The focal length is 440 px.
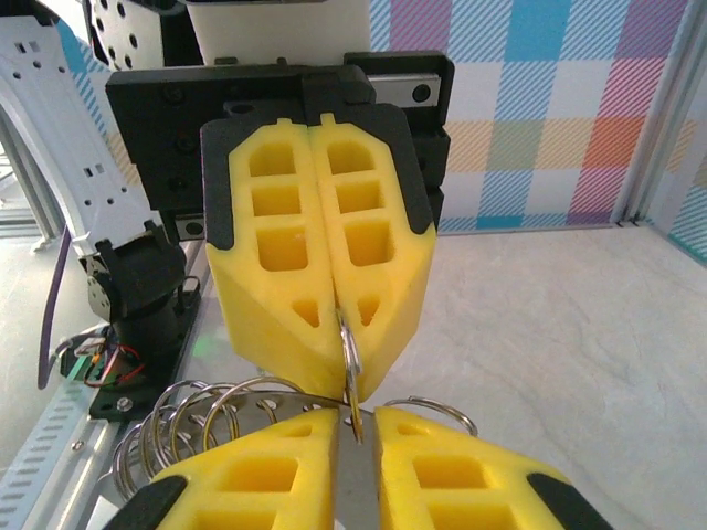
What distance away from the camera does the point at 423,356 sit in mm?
482

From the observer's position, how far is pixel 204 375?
462 millimetres

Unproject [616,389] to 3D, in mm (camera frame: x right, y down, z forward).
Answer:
(274, 125, 439)

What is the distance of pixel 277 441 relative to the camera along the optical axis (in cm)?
7.5

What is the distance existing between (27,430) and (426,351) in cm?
40.6

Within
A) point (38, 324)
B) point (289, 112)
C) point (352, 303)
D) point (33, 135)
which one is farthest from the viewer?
point (38, 324)

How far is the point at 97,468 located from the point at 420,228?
15.96 inches

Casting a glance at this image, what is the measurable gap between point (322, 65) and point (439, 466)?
12.5 centimetres

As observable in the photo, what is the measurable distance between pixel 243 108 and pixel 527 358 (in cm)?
44.7

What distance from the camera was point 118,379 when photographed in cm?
44.3

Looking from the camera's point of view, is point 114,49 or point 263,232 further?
point 114,49

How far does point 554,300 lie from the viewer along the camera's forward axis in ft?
1.846

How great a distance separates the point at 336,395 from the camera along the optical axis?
0.089 m

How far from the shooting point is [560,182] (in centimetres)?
77.2

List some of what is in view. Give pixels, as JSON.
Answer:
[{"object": "keyring", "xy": [349, 351]}]

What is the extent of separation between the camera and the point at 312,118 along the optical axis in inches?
4.35

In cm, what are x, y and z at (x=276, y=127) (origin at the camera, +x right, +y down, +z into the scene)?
(-1.8, -3.5, 10.8)

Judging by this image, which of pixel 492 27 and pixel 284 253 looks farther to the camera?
pixel 492 27
